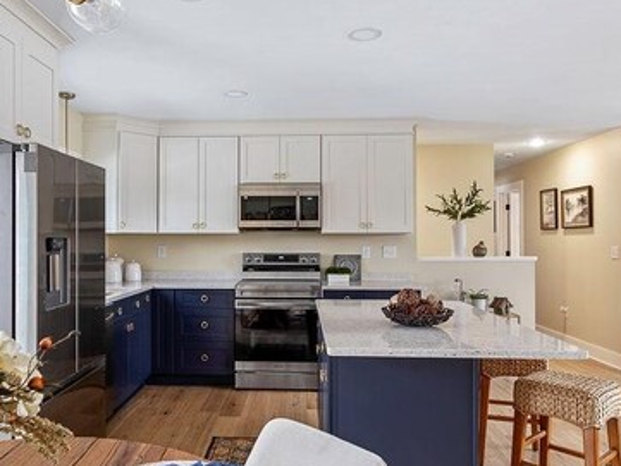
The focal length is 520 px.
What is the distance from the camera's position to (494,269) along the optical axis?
5.08 meters

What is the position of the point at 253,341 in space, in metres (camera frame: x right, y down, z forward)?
(-0.48, 0.90, 4.28)

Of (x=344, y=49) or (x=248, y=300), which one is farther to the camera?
(x=248, y=300)

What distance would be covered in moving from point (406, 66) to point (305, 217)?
175cm

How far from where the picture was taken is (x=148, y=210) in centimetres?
466

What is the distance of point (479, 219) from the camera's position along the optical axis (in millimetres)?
6513

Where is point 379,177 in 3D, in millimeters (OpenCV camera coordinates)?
(608, -496, 4787)

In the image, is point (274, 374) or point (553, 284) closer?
point (274, 374)

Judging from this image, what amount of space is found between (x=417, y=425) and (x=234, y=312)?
244cm

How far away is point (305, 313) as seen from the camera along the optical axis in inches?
167

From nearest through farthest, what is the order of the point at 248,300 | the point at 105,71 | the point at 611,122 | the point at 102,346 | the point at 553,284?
the point at 102,346
the point at 105,71
the point at 248,300
the point at 611,122
the point at 553,284

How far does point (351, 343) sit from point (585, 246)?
4.69 m

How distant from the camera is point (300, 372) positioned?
14.1 ft

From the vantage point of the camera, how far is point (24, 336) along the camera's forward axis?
205cm

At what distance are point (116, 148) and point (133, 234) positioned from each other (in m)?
0.86

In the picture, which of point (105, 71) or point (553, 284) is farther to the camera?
point (553, 284)

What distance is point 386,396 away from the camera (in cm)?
213

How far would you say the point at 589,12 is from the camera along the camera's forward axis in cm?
262

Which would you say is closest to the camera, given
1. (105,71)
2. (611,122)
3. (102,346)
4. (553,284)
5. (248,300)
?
(102,346)

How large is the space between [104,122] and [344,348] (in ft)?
11.5

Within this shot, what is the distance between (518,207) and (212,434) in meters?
5.88

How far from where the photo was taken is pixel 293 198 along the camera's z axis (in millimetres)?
4673

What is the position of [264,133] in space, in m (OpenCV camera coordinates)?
(-0.44, -0.91, 4.75)
